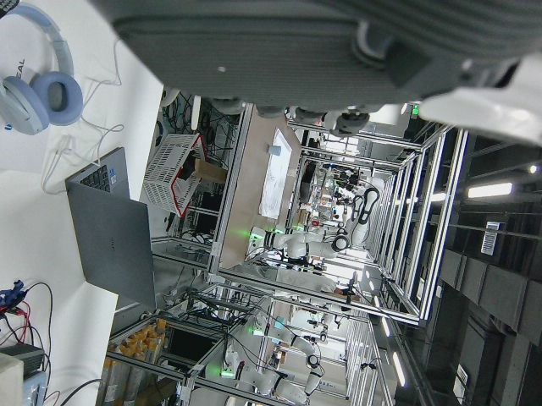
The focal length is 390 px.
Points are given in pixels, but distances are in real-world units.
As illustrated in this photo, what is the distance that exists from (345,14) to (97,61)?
0.954 metres

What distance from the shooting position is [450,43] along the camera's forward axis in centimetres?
7.0

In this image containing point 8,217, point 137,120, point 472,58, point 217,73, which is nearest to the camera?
point 472,58

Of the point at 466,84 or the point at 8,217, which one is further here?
the point at 8,217

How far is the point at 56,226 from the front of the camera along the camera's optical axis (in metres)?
0.894

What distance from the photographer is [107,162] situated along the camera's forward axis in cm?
96.7

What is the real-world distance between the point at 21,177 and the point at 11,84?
0.228 metres

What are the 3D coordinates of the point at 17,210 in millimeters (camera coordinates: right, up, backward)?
(-529, -18, -810)

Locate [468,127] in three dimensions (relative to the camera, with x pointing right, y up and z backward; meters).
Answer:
(0.049, 0.019, -0.098)

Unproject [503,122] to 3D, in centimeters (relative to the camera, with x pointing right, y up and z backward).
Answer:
(5.7, 1.9, -9.6)

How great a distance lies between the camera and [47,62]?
2.497 ft

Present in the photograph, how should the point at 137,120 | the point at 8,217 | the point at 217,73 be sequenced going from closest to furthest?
the point at 217,73 < the point at 8,217 < the point at 137,120

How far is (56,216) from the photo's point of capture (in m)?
0.889

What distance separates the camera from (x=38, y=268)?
882mm

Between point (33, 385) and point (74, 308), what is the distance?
0.184 metres

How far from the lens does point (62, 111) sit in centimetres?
78.6

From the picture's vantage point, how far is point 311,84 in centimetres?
9.7

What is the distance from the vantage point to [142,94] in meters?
1.029

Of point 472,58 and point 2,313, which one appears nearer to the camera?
point 472,58

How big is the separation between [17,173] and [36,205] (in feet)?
0.289

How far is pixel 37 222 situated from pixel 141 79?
0.434 m

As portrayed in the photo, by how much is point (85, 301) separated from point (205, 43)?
3.502 ft

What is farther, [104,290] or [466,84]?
[104,290]
